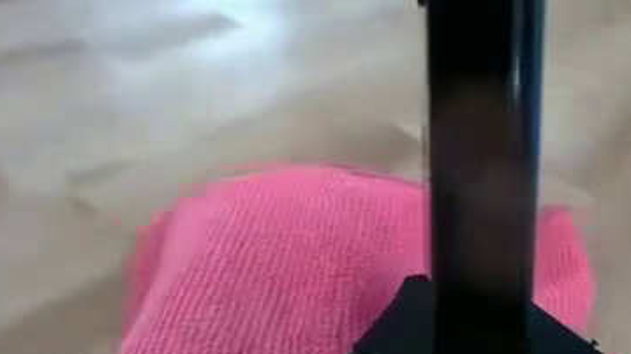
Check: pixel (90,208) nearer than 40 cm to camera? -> Yep.
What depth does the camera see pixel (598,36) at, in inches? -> About 14.1 in.
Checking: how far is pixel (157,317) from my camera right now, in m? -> About 0.125 m.
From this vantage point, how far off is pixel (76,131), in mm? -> About 226 mm.
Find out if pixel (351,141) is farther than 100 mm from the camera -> Yep.
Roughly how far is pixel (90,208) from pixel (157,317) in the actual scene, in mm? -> About 83 mm.
